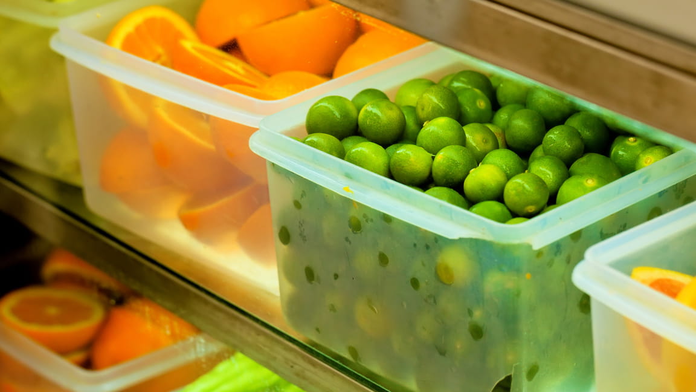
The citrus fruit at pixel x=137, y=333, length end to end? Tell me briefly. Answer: 8.0 centimeters or so.
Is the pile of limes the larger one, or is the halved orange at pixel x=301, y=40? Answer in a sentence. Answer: I think the pile of limes.
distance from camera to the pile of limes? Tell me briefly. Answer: 75.5 centimeters or so.
